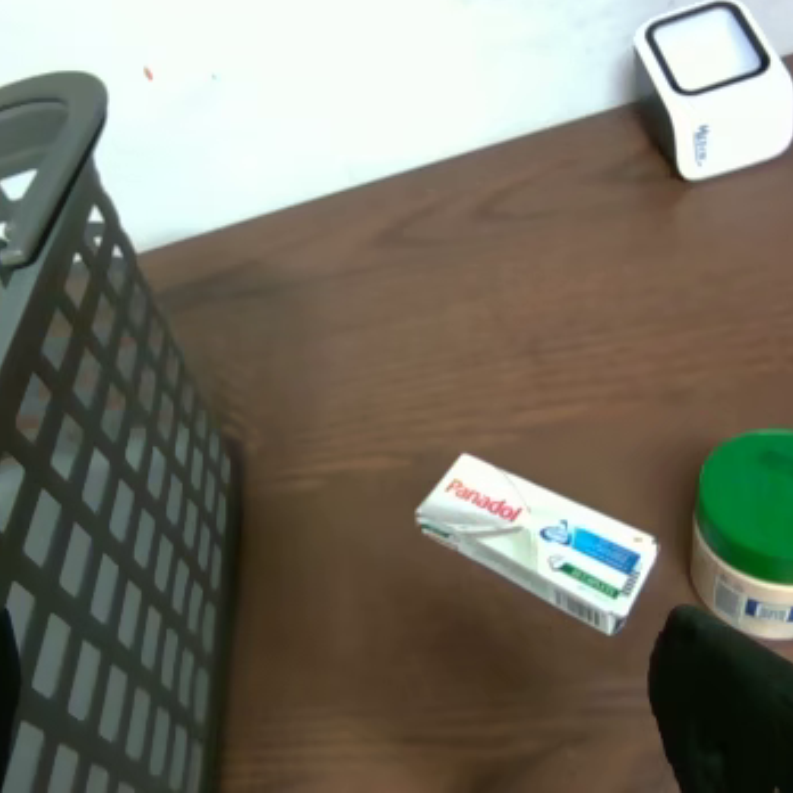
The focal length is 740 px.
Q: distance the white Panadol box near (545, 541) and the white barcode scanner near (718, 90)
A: 37.7 cm
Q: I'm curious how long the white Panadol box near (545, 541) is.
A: 12.1 cm
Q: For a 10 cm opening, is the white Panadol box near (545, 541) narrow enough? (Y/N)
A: Y
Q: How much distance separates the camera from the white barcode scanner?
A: 54.0 cm
